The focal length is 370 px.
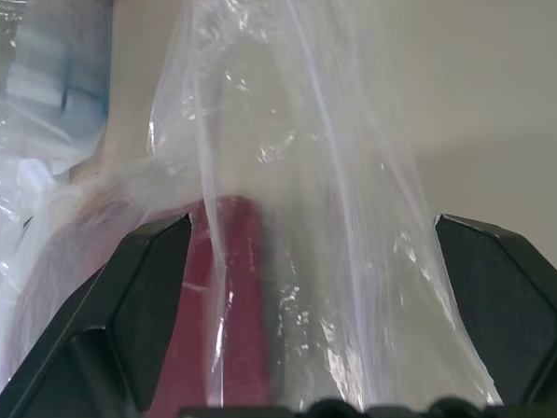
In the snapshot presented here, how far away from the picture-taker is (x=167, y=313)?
8.1 cm

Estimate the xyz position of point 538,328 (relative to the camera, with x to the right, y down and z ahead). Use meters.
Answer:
(0.046, 0.021, 0.064)

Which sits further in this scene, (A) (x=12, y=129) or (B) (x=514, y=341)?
(A) (x=12, y=129)

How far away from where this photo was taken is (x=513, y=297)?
0.070 meters

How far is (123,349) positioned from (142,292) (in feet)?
0.034

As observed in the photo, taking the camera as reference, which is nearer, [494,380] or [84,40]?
[494,380]

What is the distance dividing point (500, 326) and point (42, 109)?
39.2 cm

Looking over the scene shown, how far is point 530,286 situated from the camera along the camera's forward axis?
0.066m

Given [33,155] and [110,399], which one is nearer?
[110,399]

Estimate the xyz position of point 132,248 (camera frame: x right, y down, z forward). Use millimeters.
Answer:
(-29, 8, 74)

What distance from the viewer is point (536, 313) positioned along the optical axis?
0.211 feet

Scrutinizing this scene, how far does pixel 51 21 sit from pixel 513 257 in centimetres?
44.6

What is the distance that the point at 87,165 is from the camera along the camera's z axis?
0.380 metres

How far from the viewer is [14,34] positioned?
34.0 centimetres

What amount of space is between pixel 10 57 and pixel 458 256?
0.406m

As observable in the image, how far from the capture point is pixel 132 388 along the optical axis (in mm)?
67

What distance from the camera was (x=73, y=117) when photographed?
0.359 meters

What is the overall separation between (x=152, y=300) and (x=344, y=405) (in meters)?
0.041

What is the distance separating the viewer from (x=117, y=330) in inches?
2.41

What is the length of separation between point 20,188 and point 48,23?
16.7cm

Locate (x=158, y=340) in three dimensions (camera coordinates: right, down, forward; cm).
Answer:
(-2.5, 2.7, 7.6)
